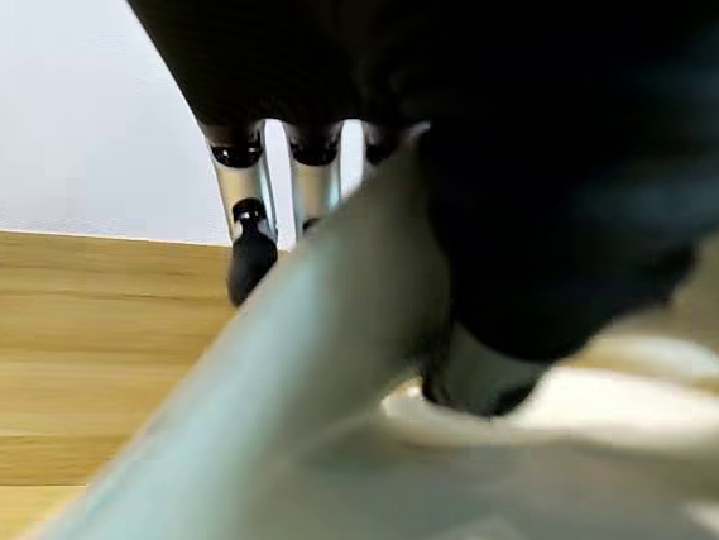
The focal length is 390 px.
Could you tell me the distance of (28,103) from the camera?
0.454 feet

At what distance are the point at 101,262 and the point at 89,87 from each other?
0.195 ft

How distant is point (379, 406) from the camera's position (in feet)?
0.277

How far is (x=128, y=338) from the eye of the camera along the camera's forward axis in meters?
0.134

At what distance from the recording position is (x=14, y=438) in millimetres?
124

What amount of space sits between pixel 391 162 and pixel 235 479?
0.061 meters

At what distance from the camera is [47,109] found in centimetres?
13.9

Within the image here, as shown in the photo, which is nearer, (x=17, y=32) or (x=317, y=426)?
(x=317, y=426)

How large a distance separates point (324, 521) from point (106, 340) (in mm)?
103

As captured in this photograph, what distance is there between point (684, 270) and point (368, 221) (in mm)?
48

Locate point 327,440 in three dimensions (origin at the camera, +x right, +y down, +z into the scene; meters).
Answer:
(-0.006, 0.034, 0.077)

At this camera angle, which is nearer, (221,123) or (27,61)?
(221,123)

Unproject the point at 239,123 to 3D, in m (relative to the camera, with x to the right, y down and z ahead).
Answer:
(-0.025, -0.031, 0.088)

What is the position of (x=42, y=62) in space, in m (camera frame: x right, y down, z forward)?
(-0.106, -0.069, 0.142)

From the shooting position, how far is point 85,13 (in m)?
0.148

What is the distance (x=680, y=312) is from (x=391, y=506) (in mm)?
121

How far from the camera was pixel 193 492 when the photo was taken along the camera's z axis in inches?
2.50

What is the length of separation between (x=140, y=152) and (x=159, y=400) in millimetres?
84

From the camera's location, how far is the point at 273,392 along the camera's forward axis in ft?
0.231

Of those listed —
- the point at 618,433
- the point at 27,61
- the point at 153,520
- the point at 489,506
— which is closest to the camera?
the point at 153,520

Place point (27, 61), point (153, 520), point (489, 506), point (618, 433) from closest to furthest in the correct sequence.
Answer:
1. point (153, 520)
2. point (489, 506)
3. point (618, 433)
4. point (27, 61)

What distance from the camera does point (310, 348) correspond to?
7.2 cm

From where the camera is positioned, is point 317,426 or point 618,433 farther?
point 618,433
